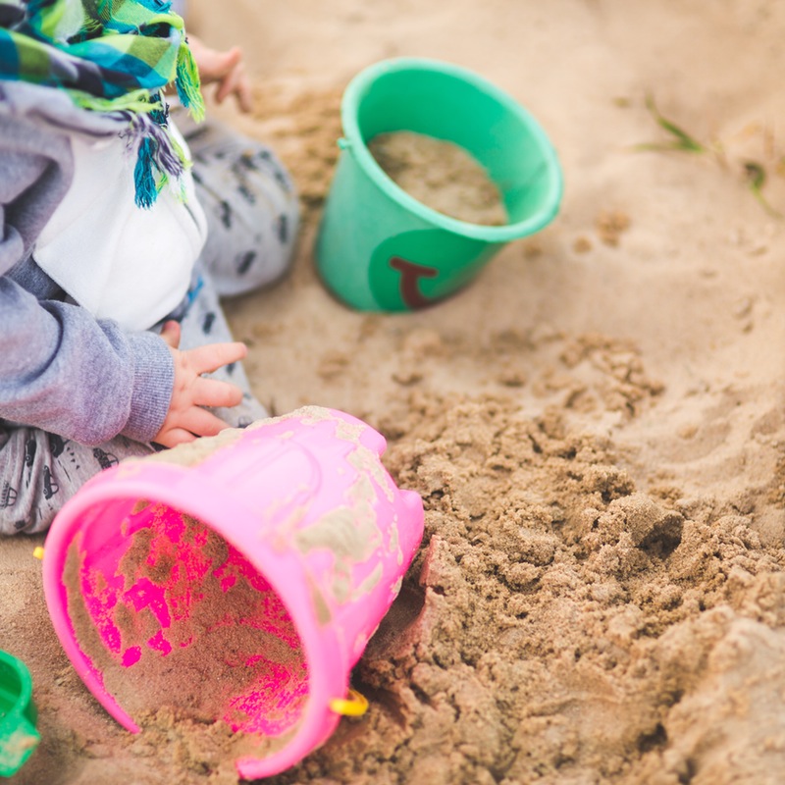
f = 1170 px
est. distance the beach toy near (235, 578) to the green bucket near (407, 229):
10.4 inches
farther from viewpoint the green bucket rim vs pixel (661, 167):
pixel (661, 167)
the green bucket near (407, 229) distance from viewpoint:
31.3 inches
